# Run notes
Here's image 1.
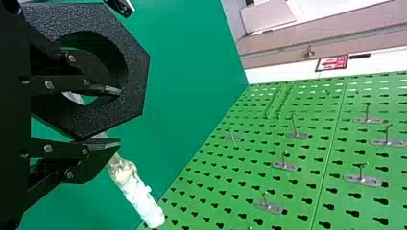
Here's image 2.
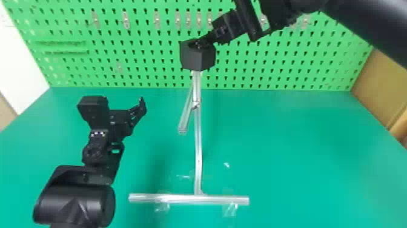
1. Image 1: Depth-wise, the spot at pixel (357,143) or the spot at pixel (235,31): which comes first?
The spot at pixel (357,143)
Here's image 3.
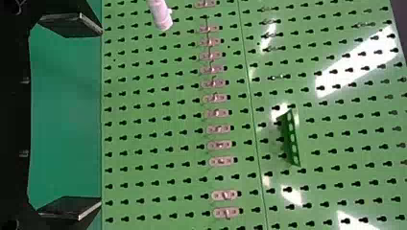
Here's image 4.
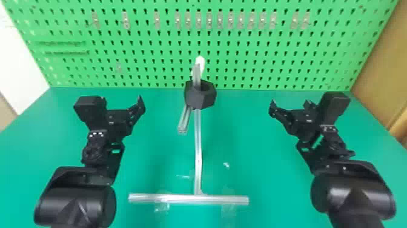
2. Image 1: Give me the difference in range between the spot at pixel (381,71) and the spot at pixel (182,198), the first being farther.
31.1 cm
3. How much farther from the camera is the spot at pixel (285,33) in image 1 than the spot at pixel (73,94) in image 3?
153.1 cm
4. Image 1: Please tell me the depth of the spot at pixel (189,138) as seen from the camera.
87.7 cm
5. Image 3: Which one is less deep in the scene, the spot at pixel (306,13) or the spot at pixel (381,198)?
The spot at pixel (381,198)
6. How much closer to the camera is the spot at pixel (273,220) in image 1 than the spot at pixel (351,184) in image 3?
8.4 cm
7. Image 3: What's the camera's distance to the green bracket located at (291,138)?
60.8 cm
